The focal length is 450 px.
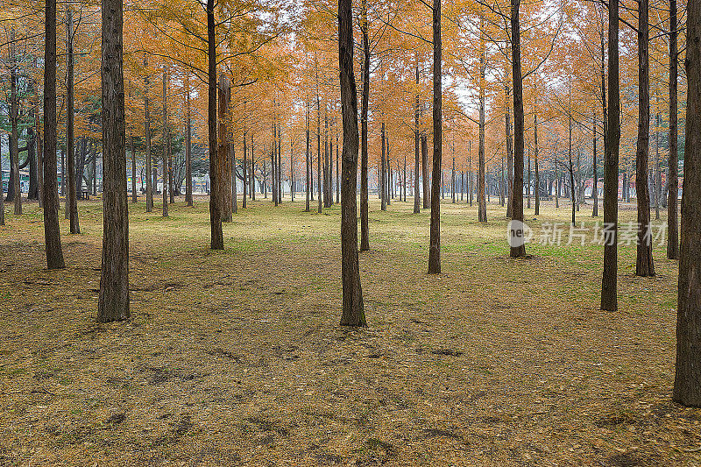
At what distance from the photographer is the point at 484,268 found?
9914 millimetres

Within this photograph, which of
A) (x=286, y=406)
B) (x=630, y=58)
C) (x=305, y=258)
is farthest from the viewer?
(x=630, y=58)

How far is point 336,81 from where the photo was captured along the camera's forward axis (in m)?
22.3

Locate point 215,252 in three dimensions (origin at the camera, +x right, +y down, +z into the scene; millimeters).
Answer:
(-3432, 489, 11320)

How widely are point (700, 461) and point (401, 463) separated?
1.82 m

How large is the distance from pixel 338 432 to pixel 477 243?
38.4 feet

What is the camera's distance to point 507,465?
9.19 feet

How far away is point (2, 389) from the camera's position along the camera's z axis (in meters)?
3.79

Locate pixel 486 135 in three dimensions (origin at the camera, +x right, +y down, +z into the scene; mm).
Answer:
(11165, -8042, 36594)

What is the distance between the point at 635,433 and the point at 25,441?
420 cm

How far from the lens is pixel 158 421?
10.9 feet

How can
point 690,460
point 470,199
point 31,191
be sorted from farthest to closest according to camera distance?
point 470,199
point 31,191
point 690,460

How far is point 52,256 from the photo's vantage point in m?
8.54

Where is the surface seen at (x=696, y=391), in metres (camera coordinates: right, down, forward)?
(2.60, 1.19, 3.36)

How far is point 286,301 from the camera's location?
705cm

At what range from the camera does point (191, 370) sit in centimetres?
434

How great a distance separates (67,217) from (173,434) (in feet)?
58.4

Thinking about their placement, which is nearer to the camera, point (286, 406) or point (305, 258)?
point (286, 406)

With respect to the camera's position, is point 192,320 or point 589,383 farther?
point 192,320

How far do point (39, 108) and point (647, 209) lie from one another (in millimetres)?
25565

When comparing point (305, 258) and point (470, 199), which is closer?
point (305, 258)

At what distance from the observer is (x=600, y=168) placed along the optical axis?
44.6 meters

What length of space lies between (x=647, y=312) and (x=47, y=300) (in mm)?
8791
